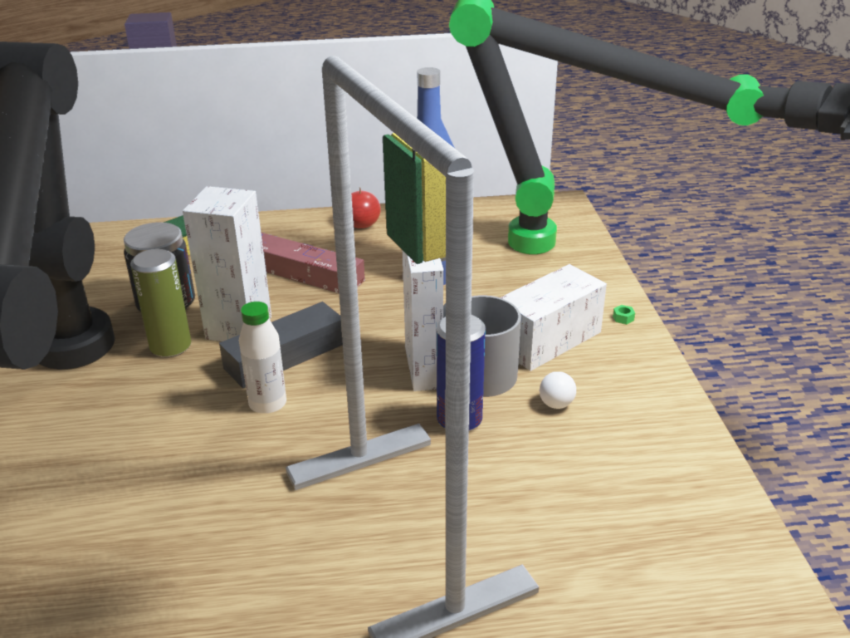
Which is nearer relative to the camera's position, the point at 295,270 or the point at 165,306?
the point at 165,306

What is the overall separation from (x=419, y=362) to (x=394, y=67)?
77.6 centimetres

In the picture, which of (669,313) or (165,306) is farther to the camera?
(669,313)

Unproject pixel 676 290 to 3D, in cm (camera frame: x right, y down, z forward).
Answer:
(68.9, -7.8, 248.3)

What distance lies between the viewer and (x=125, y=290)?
4.259 feet

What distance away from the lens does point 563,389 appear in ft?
3.424

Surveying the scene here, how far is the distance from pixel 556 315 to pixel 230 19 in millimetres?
4048

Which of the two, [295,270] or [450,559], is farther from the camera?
[295,270]

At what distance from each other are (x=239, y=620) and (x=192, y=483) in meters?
0.195

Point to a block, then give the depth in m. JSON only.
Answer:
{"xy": [295, 339], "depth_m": 1.125}

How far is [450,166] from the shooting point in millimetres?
579

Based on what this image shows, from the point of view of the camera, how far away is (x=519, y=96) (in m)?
1.719

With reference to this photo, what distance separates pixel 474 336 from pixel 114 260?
667mm

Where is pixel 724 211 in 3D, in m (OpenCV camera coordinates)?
(0.943, -0.339, 2.861)

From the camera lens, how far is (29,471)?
0.993 meters

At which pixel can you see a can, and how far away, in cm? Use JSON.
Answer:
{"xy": [161, 302], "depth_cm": 111.3}

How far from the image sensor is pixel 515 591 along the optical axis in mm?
837

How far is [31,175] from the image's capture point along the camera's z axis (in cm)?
83.2

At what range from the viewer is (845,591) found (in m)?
1.640
